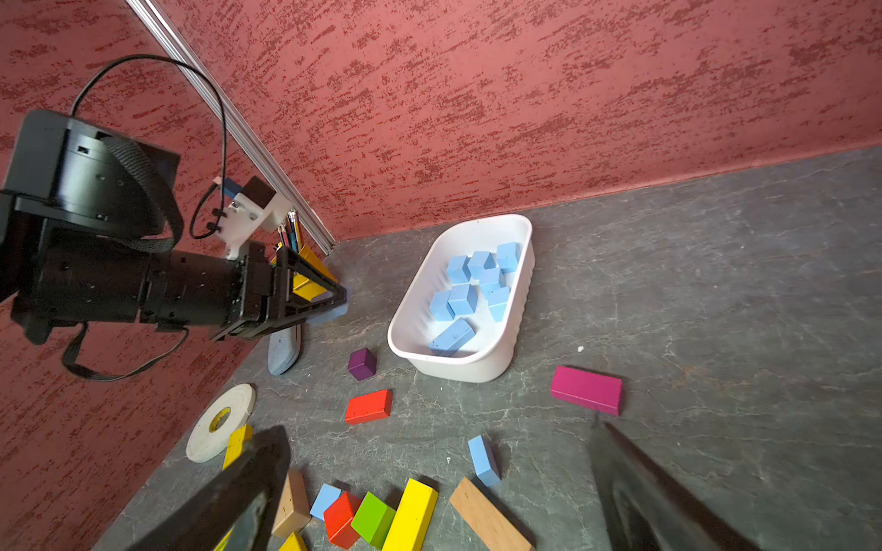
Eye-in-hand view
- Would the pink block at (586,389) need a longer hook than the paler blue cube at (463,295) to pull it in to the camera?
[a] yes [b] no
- [b] no
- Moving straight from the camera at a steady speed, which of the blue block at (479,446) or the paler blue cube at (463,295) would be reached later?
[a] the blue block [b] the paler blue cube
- [b] the paler blue cube
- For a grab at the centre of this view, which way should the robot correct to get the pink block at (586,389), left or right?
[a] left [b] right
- [b] right
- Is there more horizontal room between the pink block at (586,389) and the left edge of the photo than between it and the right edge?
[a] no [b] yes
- [b] yes
